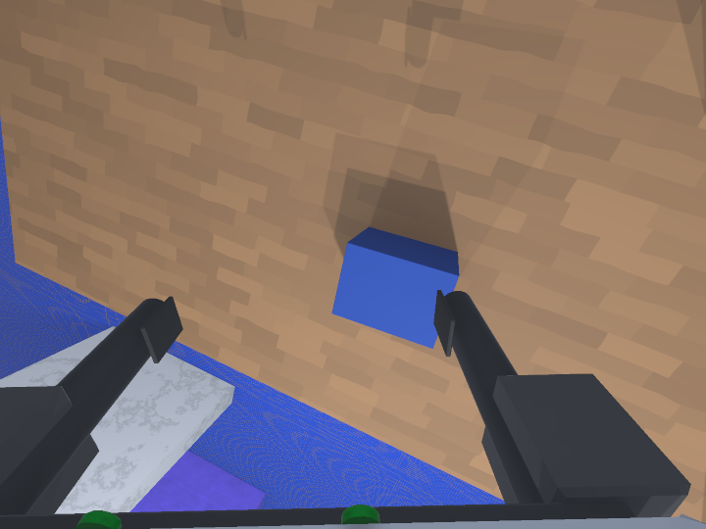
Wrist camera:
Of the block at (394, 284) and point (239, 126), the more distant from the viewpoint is point (239, 126).
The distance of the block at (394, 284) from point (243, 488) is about 200.3 cm.
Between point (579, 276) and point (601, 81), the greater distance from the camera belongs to point (579, 276).
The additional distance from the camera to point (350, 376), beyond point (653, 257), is 9.3 cm.
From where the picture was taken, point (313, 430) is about 150.0 cm away.
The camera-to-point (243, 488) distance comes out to 170.9 cm.
